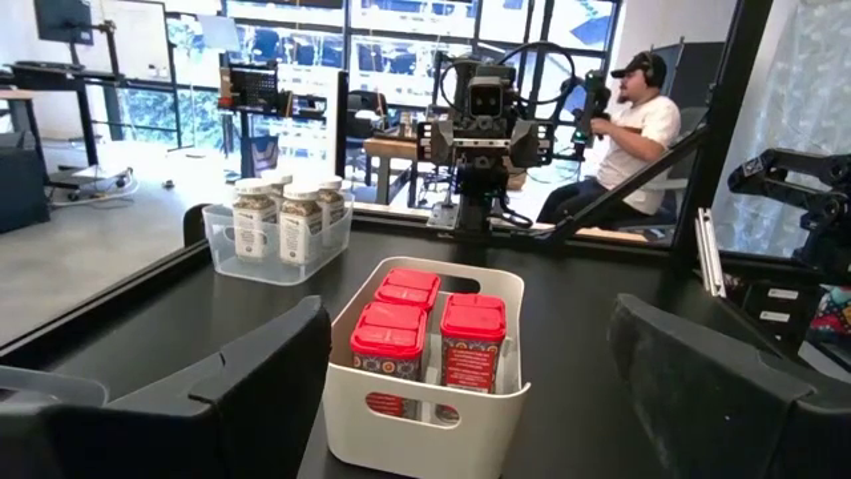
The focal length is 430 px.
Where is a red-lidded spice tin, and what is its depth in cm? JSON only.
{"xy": [474, 313], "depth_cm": 32.2}
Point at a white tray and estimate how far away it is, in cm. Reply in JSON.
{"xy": [427, 447], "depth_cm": 26.4}
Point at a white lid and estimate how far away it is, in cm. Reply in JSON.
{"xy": [249, 185], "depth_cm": 52.2}
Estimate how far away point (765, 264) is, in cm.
61.1
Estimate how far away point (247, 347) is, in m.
0.076
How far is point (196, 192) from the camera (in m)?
3.176
